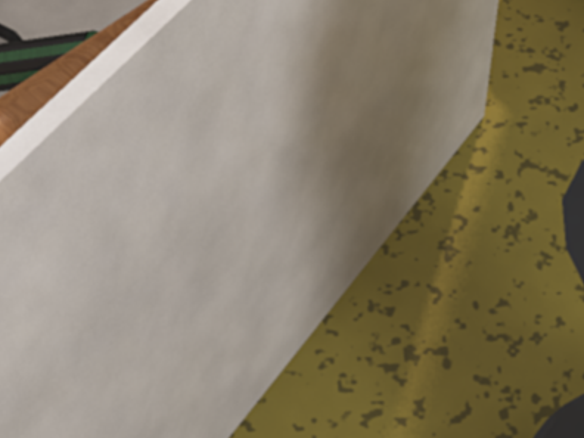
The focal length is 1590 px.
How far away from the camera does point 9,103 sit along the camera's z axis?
626 millimetres

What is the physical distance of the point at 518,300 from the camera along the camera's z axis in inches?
25.92

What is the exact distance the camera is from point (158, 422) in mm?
546

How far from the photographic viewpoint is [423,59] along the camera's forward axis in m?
0.632

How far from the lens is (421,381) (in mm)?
630

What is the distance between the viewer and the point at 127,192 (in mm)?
459
